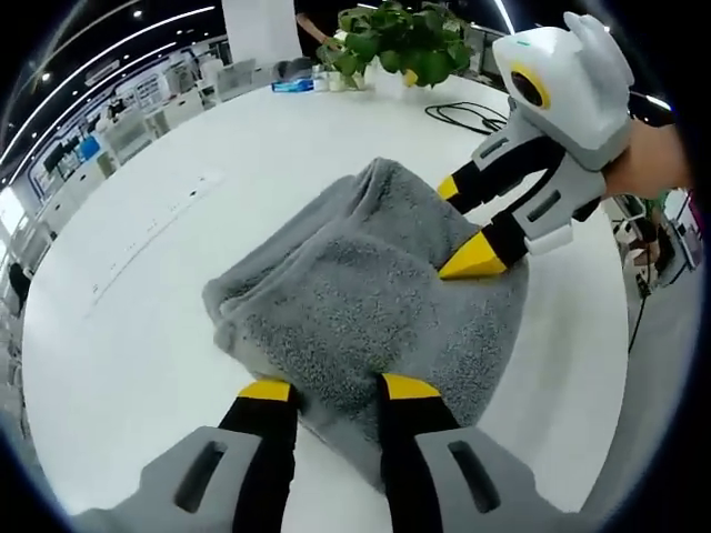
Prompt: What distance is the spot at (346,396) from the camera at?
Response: It's roughly 10.3cm from the lens.

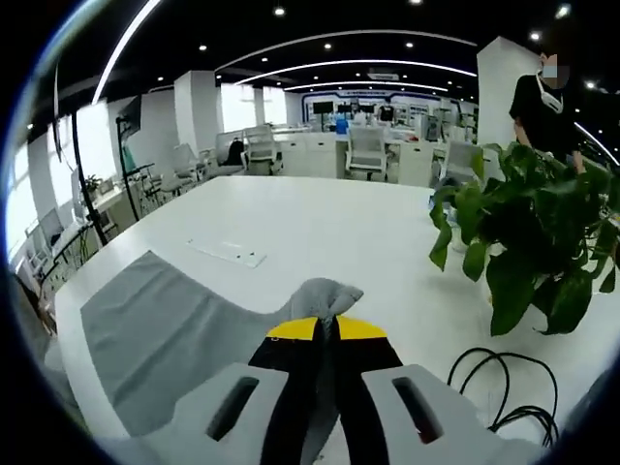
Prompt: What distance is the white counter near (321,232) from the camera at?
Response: It's roughly 52.3cm from the lens.

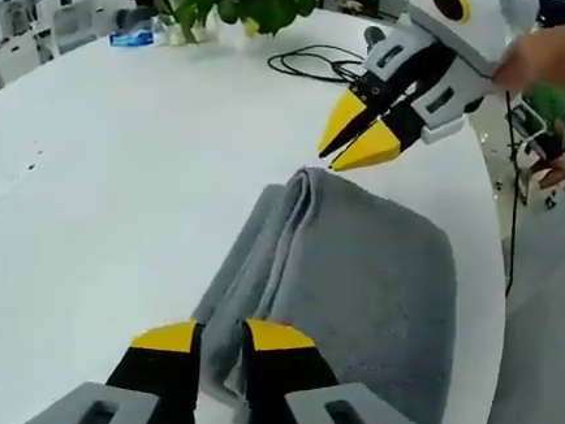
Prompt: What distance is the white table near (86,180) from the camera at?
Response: It's roughly 25.3cm from the lens.

